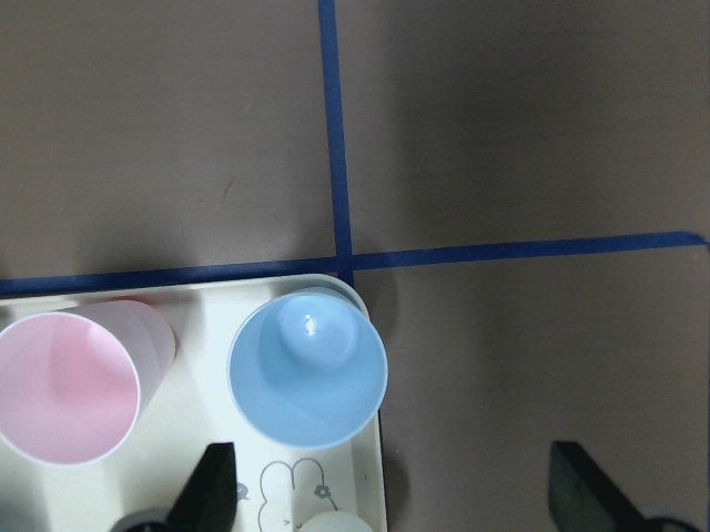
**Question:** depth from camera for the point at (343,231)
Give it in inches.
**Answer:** approximately 12.7 in

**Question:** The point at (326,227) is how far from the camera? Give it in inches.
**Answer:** approximately 12.6 in

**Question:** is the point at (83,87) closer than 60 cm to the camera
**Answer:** yes

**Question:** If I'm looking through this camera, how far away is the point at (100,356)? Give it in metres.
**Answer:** approximately 0.311 m

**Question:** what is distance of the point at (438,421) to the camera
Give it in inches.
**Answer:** approximately 13.3 in

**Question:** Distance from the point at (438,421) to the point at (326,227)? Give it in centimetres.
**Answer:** approximately 14.7 cm

